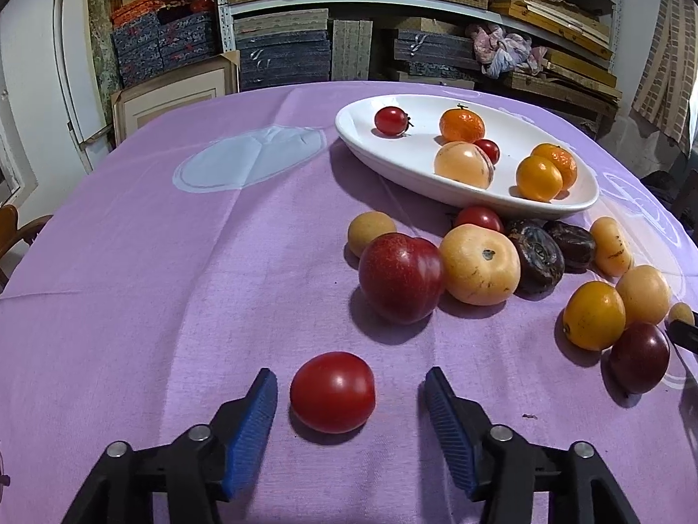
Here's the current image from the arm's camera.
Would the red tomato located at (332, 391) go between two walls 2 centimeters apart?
nope
